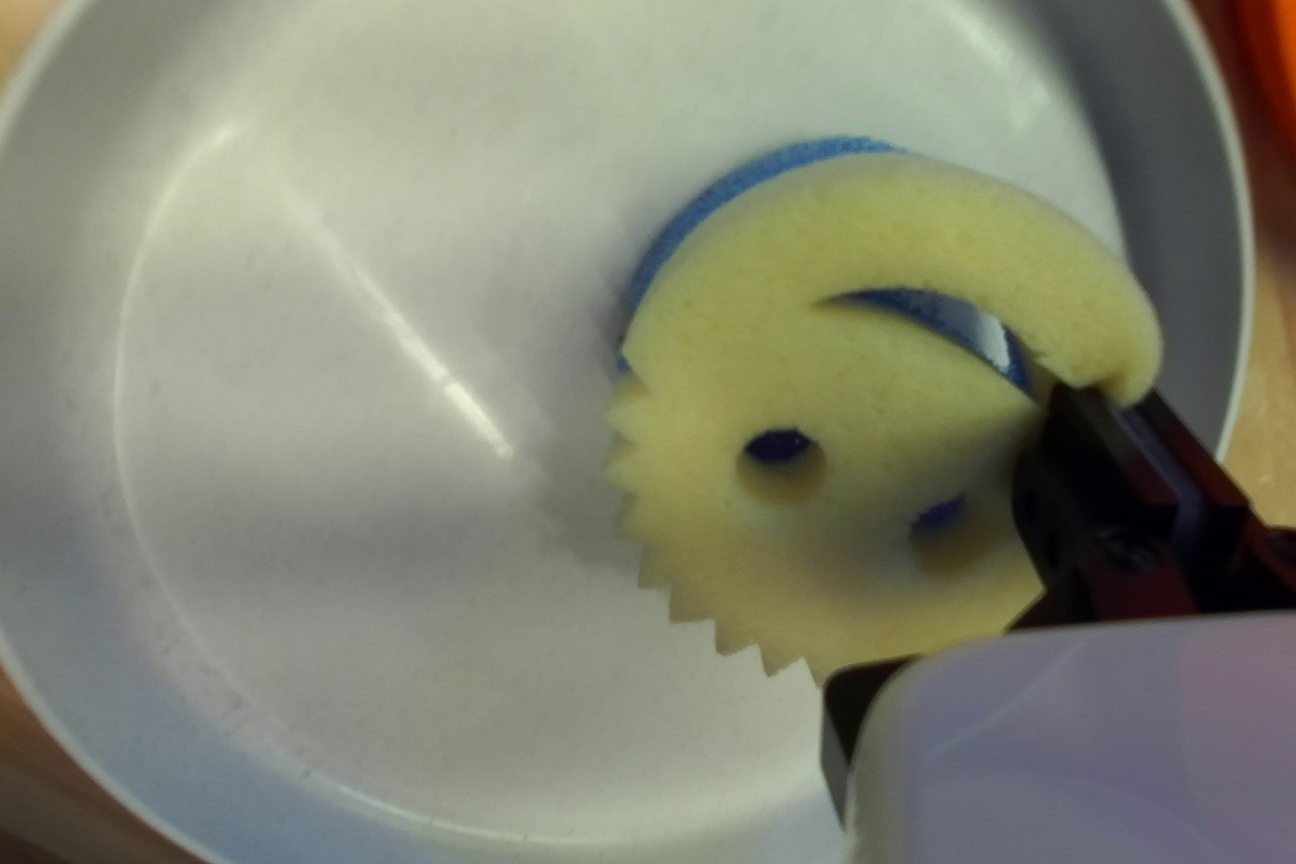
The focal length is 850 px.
Check this for me: is the sponge narrower than 20 centimeters?
A: No
B: Yes
B
Take the white plate at [343, 577] as the reference point: in the frame, is the sponge up or down from it?
A: up
B: down
A
Picture the camera frozen in place: which way must the sponge move to reach the horizontal centre of the image?
A: left
B: right
A
In image coordinates, is the white plate at [343, 577] located right or left of the sponge?
A: right
B: left
B
